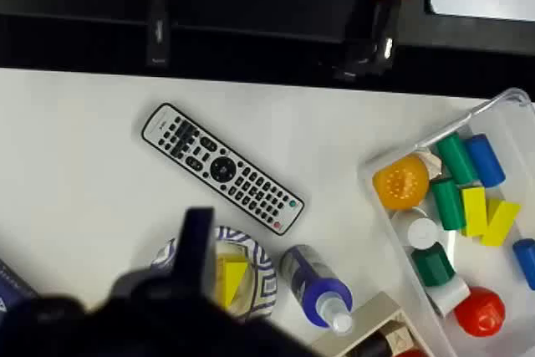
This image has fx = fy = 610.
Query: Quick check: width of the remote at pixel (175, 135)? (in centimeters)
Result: 5.1 centimeters
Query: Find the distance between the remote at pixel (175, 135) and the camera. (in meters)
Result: 0.701 meters
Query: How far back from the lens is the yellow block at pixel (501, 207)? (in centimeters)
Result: 78.1 centimeters
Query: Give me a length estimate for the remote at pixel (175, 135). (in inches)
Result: 8.3 inches
